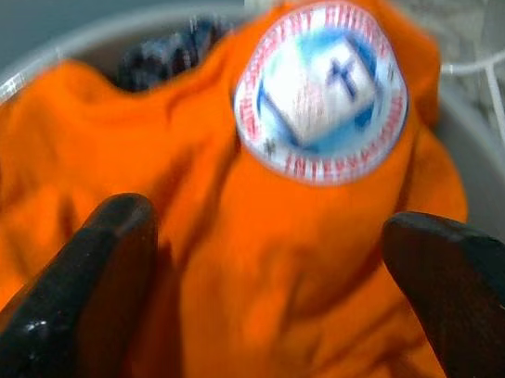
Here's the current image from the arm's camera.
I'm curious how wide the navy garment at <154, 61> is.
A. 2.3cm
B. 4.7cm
A

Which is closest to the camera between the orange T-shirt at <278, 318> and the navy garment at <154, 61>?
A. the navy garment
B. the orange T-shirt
B

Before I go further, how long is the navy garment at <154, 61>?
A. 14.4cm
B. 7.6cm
B

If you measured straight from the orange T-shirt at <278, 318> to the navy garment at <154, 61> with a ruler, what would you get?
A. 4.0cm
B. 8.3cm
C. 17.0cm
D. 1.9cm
C

